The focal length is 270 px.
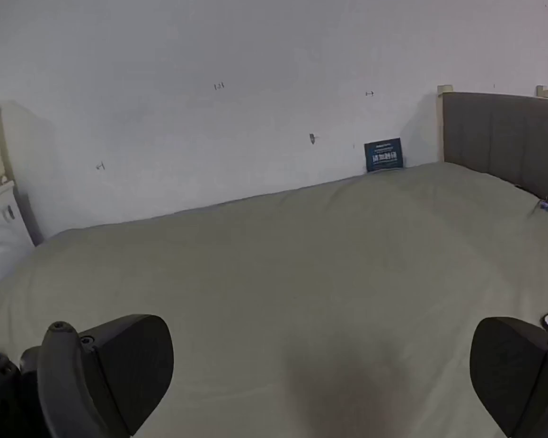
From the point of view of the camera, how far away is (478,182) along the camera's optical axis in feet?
2.216

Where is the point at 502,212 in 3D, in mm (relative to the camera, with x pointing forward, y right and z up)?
(506, 566, 1)

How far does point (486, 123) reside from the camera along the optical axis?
2.178ft

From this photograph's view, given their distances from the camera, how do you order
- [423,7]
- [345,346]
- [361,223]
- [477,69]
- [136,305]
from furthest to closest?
[477,69] > [423,7] > [361,223] > [136,305] > [345,346]

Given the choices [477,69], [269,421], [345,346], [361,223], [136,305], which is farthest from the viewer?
[477,69]

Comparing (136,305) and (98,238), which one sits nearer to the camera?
(136,305)

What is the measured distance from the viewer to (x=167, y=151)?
1067mm

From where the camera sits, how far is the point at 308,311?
46.3 cm

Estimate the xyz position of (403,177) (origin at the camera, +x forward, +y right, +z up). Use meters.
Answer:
(0.912, 0.482, 0.150)

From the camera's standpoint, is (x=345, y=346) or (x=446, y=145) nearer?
(x=345, y=346)

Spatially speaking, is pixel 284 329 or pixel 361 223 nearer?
pixel 284 329

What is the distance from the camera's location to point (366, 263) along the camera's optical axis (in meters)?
0.541

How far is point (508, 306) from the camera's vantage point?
0.314 meters

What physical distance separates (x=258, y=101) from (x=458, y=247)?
2.854ft

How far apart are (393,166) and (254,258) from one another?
2.622 feet

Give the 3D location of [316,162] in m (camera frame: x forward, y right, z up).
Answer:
(1.099, 0.175, 0.239)

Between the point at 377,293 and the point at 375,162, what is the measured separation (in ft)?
2.603

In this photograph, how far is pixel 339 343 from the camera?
0.385 metres

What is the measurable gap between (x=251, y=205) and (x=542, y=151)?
0.967 metres

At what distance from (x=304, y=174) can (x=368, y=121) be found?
1.170 ft

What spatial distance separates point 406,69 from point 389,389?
1.156 m

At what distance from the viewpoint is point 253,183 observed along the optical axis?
1.128 m

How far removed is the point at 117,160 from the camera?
1074 mm
